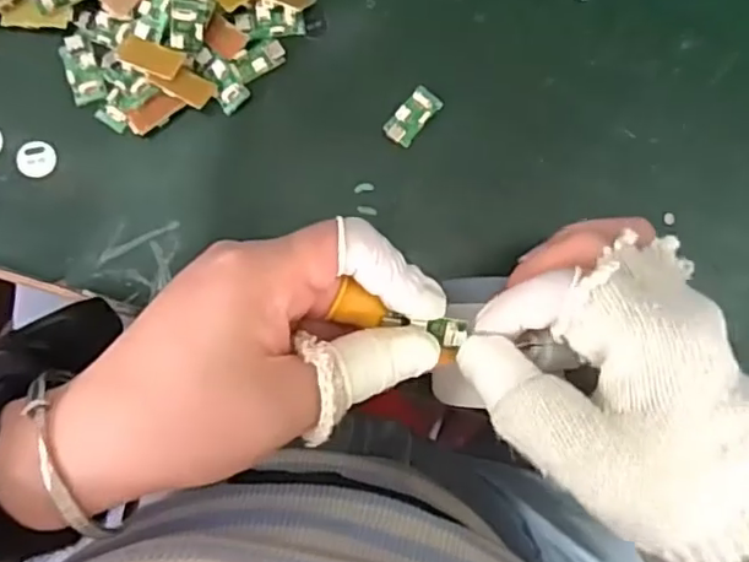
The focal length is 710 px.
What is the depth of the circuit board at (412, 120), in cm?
36.2
